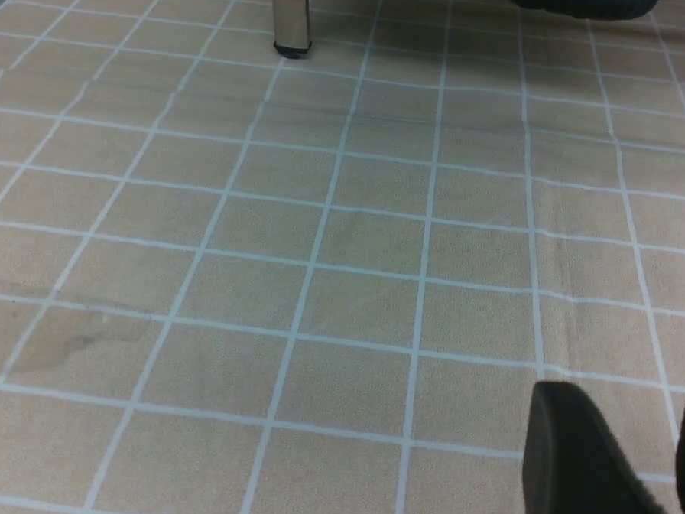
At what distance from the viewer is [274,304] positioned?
0.338 m

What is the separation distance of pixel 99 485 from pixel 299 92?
312mm

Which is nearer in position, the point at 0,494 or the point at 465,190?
the point at 0,494

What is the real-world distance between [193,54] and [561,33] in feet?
1.011

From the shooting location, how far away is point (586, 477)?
8.5 centimetres

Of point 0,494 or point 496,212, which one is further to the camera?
point 496,212

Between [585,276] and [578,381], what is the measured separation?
0.073 metres

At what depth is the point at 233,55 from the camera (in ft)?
1.737

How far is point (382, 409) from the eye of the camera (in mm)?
295

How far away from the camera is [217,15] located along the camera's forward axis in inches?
22.89

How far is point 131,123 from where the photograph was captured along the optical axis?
452 mm

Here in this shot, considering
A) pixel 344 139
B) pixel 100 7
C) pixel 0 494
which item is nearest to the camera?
pixel 0 494

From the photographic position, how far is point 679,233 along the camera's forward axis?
39.2cm

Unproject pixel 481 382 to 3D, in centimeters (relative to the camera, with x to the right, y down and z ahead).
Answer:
(6.2, 5.7, 30.7)

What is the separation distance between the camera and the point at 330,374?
307 millimetres

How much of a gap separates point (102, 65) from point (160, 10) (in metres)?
0.103

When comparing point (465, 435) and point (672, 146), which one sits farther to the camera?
point (672, 146)

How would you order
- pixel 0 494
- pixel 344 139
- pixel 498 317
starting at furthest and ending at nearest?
pixel 344 139
pixel 498 317
pixel 0 494

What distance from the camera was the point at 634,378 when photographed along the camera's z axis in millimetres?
312

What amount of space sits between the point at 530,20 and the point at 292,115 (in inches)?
10.42

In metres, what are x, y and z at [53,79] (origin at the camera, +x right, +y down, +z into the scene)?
(-0.201, -0.124, 0.492)

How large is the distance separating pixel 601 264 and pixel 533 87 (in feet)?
0.641

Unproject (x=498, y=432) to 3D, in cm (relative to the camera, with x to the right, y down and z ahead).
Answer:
(6.5, 7.4, 28.8)
